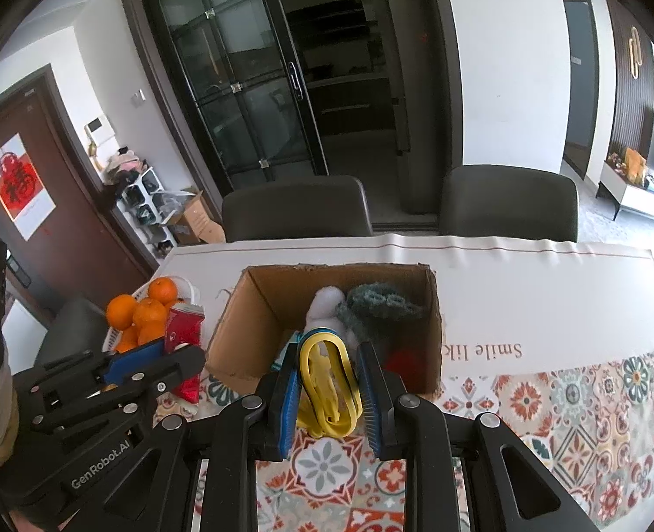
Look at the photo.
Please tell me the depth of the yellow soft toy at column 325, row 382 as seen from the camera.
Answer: 10.3 cm
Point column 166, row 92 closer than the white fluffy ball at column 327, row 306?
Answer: No
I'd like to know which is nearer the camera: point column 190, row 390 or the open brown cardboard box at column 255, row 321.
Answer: Point column 190, row 390
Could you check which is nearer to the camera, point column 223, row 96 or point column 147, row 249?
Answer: Point column 223, row 96
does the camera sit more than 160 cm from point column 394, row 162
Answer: Yes
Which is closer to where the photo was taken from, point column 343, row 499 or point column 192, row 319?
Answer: Point column 192, row 319
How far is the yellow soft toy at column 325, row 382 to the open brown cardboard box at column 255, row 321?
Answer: 27.3 cm
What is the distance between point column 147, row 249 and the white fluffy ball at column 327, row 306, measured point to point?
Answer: 202.1 cm
